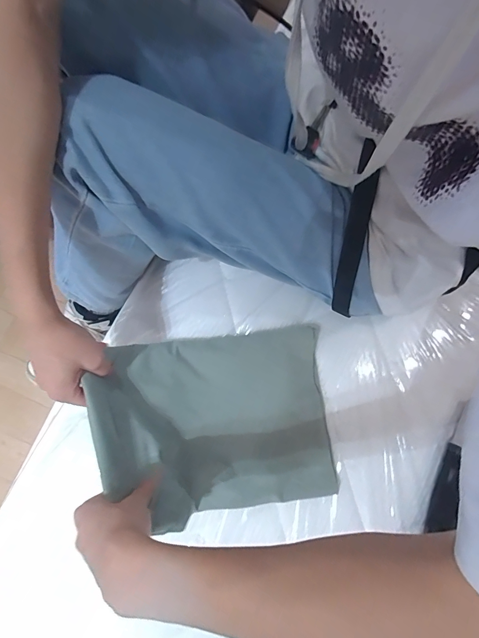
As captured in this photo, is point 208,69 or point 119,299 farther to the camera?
point 119,299

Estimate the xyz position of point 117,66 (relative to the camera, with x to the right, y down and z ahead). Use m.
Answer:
(-0.120, -0.250, 0.343)

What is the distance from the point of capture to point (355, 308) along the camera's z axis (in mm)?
471

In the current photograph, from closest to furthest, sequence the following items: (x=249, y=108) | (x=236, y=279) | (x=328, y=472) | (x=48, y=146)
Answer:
(x=48, y=146) < (x=249, y=108) < (x=328, y=472) < (x=236, y=279)

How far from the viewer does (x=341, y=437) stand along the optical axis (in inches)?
18.71

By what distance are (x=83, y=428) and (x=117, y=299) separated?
198 millimetres

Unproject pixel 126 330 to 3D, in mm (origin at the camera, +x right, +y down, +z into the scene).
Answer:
(-165, 17, 507)

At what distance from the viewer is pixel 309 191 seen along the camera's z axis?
379 mm

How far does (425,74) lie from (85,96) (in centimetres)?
25.4

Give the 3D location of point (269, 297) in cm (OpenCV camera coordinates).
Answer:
(4.6, -3.3, 53.2)

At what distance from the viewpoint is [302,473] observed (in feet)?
1.490

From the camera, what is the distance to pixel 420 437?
47.6 centimetres

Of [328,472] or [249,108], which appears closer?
[249,108]

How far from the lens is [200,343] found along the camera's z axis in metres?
0.468

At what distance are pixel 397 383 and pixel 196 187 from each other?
14.92 inches

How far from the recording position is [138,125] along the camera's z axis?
0.980ft

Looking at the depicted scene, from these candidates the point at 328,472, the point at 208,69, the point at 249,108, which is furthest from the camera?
the point at 328,472

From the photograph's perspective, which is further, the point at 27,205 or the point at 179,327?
the point at 179,327

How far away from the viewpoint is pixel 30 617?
0.476 metres

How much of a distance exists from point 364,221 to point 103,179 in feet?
0.920

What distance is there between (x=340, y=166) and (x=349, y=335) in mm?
234

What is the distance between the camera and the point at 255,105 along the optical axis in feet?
1.319

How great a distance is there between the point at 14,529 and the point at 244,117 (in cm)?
63.1
